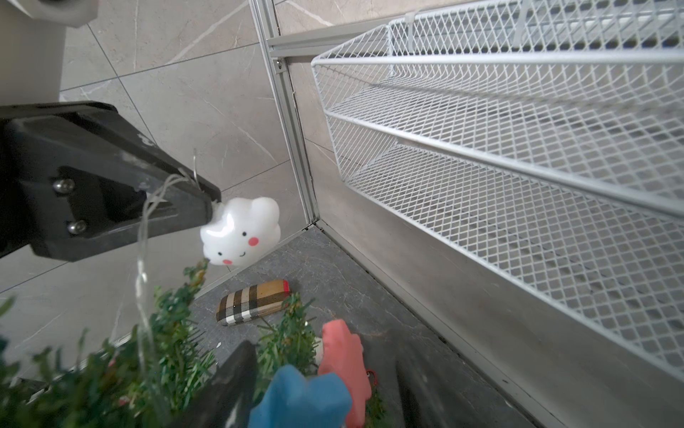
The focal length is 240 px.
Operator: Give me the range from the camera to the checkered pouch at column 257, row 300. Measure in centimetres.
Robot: ~48.7 centimetres
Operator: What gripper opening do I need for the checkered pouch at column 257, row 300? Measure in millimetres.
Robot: ~60 millimetres
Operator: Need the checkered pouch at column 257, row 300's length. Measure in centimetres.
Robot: ~15.2 centimetres
